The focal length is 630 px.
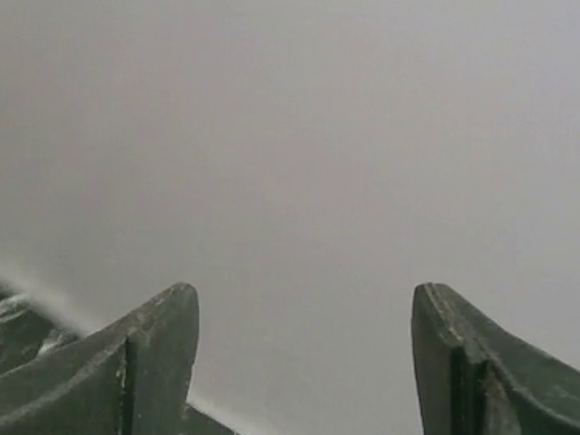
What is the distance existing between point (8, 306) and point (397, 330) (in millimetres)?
431

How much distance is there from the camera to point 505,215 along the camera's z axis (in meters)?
0.595

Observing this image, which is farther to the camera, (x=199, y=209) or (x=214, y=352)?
(x=214, y=352)

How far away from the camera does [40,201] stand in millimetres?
712

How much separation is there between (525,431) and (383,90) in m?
0.526

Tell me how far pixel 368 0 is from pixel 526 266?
0.300 meters

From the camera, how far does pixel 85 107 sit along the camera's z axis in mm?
650

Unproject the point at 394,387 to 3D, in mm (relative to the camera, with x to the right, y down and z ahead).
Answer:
(121, 197, 715)

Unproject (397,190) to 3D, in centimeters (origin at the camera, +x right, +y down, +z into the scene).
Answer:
(10.6, -2.7, 61.1)

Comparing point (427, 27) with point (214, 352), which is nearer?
point (427, 27)

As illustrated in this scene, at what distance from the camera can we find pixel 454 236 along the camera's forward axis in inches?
24.31

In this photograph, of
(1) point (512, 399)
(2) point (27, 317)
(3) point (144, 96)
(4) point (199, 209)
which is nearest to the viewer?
(1) point (512, 399)

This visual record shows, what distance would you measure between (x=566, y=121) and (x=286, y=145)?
261 mm

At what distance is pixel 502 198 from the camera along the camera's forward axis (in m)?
0.587

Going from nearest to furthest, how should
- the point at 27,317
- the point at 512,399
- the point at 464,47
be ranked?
the point at 512,399
the point at 464,47
the point at 27,317

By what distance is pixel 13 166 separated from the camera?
70.0 cm

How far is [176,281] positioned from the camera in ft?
2.356

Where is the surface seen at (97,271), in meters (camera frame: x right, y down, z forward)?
(-0.219, 0.062, 0.737)

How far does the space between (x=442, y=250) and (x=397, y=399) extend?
203 mm

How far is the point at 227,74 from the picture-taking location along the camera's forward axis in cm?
60.0

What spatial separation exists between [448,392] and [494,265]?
0.547 meters

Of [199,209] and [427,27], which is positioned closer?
[427,27]

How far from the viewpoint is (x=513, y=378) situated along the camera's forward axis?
0.083 metres
